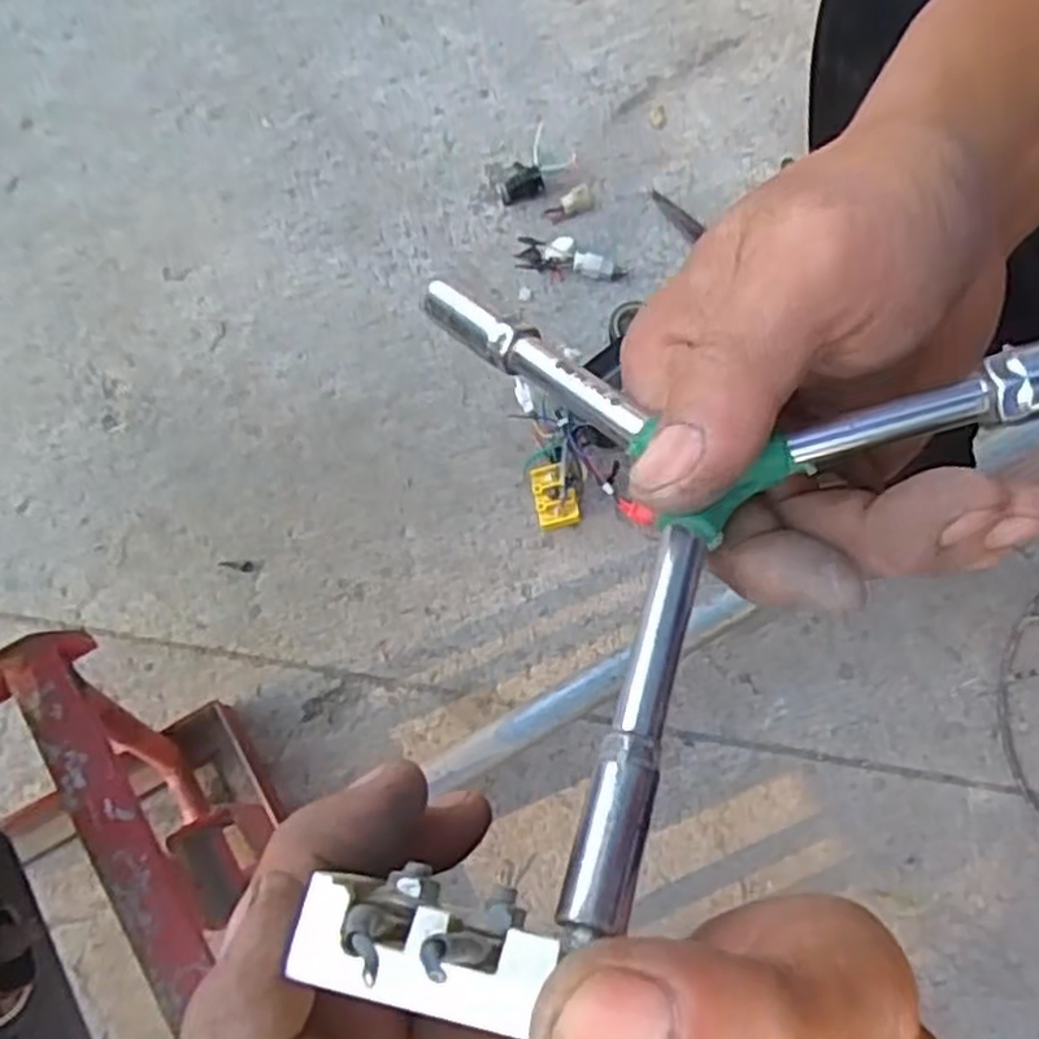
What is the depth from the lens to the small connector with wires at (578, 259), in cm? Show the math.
Edges: (515, 255), (627, 272)
Physical span across the view ≈ 10.8 cm
Apparent span = √((627 - 515)² + (272 - 255)²) = 113 px
Focal length ≈ 850 px
Depth = focal length · physical span / apparent span = 850 · 10.8 / 113 = 81.2 cm
